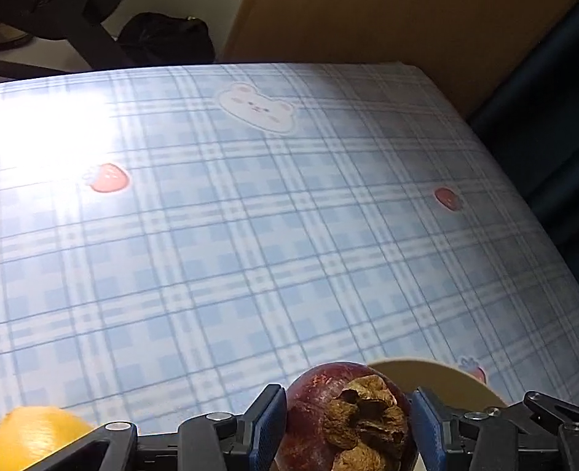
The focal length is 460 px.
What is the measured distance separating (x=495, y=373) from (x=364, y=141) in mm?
212

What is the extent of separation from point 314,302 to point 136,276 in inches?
4.05

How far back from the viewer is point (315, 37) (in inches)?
19.63

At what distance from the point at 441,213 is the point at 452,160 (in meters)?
0.08

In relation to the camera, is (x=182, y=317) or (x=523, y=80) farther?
(x=523, y=80)

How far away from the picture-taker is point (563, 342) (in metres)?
0.34

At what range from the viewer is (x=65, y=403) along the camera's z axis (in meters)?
0.19

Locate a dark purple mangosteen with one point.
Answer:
(320, 394)

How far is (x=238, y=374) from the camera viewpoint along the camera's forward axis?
22.7cm

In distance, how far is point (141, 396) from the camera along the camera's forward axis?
0.663 feet

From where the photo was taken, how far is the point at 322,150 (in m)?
0.35

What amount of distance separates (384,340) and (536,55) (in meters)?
0.44

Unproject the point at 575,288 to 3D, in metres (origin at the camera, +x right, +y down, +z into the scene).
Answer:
(0.279, 0.046, 0.389)

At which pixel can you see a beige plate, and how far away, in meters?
(455, 381), 0.217 meters

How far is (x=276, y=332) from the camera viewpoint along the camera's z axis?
24.8 centimetres

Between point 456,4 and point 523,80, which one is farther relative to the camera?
point 523,80

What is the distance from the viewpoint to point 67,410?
0.606ft

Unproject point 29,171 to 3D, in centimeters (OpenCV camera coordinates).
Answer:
(-15.9, -4.2, 24.7)

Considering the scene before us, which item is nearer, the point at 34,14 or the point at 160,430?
the point at 160,430
